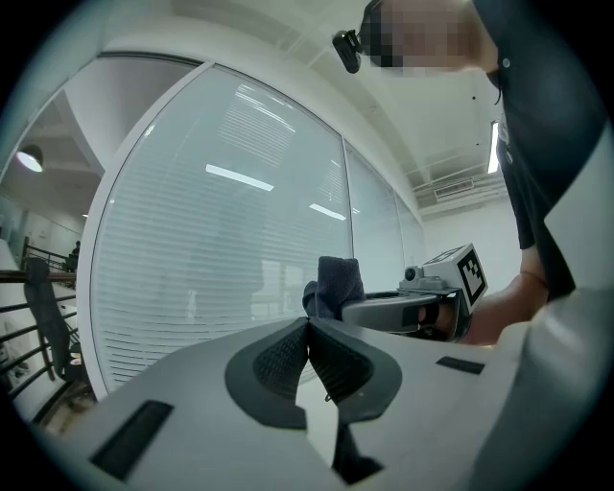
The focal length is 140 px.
Along the camera's viewing axis, pixel [427, 190] is 244.5 cm out.
From where the picture was taken, pixel [333, 194] is about 79.0 cm away.
As for pixel [283, 197] and pixel [319, 151], the farther away is pixel [319, 151].
In this photo, of pixel [271, 159] and pixel [222, 248], the one closer to the camera is pixel [222, 248].
Pixel [408, 214] lies at roughly 189.4 cm from the camera.
